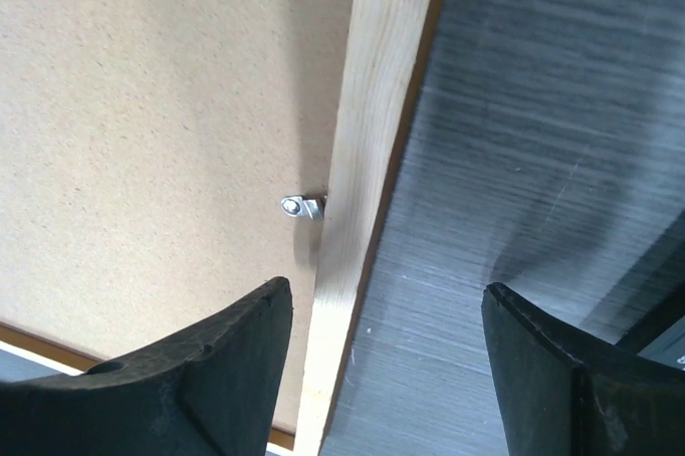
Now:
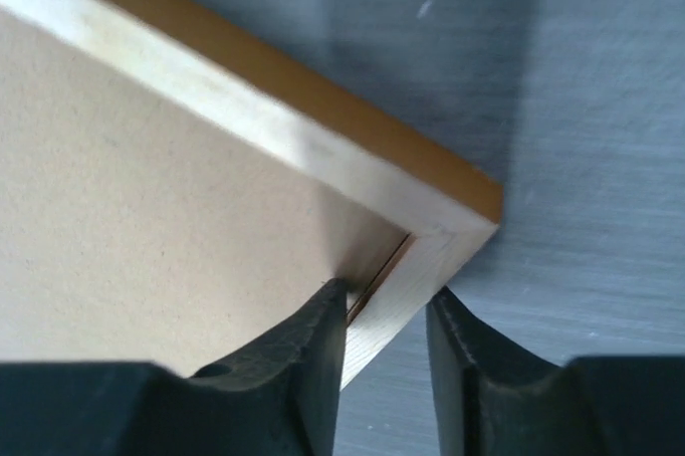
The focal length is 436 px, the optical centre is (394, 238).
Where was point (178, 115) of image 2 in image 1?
out of view
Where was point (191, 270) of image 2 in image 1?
[17, 146]
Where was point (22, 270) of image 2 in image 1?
out of view
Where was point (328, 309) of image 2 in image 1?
on the gripper
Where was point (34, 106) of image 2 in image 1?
out of view
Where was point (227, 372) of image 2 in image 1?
on the gripper
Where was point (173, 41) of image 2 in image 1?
out of view
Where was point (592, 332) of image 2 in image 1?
[398, 270]
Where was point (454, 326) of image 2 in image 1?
on the gripper
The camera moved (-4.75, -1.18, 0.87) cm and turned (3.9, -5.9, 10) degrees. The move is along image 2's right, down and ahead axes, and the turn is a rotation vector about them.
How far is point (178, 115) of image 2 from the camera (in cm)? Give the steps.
In image 1: out of view, so can't triangulate
Estimated depth ≈ 12.0 cm
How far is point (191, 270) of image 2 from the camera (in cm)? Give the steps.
In image 1: (17, 146)
Lens distortion: small
Corrected for the turn = (17, 146) rotated by (-3.9, 5.9, -10) degrees = (85, 240)
Shift in x = 85 - 191 = -106 px
Pixels from centre = 85 - 394 = -309 px
Depth = (focal length × move right - pixels from centre × move ahead) / shift = (436 × (-4.75) - (-309) × 0.87) / (-106) = (-2071 - (-268.83)) / (-106) = -1802.17 / (-106) = 17.0 cm
